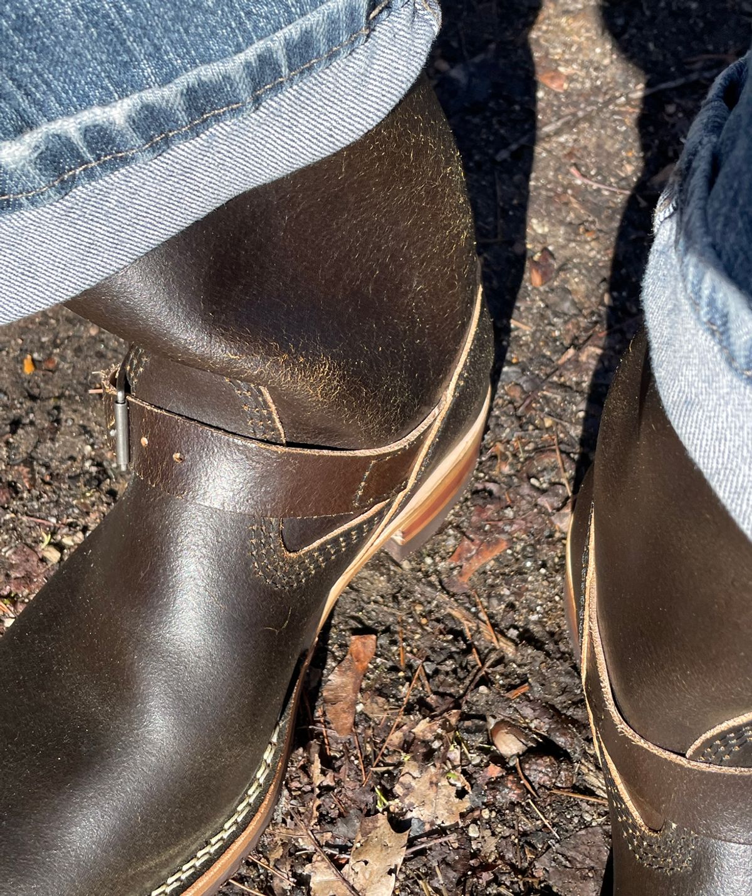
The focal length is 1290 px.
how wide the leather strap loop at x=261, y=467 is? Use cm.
2.5cm

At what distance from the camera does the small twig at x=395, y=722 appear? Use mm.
548mm

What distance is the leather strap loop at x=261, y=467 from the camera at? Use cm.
43.6cm

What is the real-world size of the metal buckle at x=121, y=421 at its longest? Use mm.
37mm

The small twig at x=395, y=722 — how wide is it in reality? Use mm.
2mm

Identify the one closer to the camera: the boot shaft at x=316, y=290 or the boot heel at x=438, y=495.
the boot shaft

